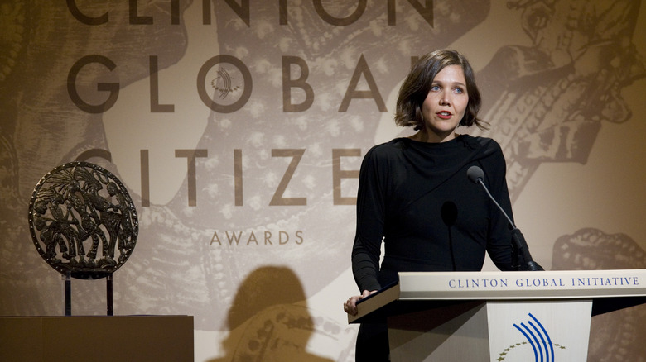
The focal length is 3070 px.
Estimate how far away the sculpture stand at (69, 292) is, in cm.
924.3
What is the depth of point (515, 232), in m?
8.239
